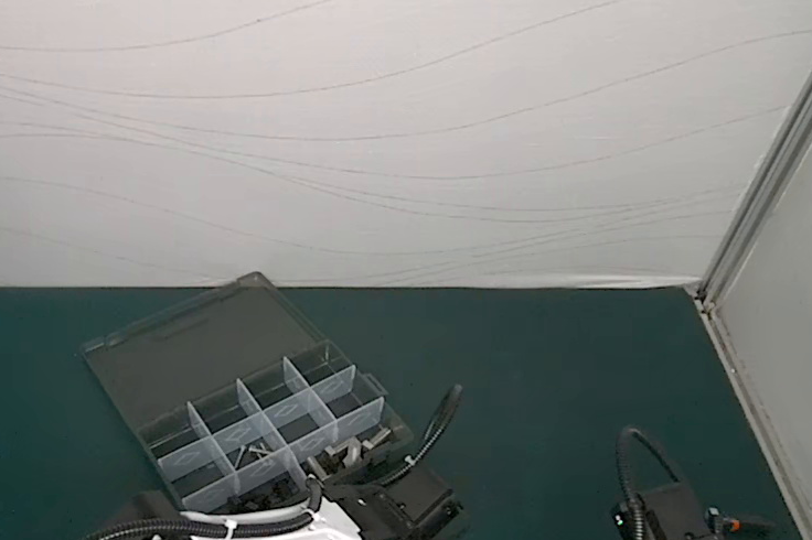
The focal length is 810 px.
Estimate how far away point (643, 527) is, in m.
0.666
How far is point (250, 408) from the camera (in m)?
1.058
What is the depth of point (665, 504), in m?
0.662
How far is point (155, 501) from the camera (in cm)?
54.2
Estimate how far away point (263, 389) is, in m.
1.105
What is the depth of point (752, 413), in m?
1.164
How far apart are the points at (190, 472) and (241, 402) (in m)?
0.126
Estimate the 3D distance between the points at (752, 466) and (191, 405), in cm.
74.0
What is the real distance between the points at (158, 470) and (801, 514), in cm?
84.1
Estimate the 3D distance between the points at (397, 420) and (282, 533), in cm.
47.1
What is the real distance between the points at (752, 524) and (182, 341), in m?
0.791
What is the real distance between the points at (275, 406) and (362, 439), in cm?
12.2
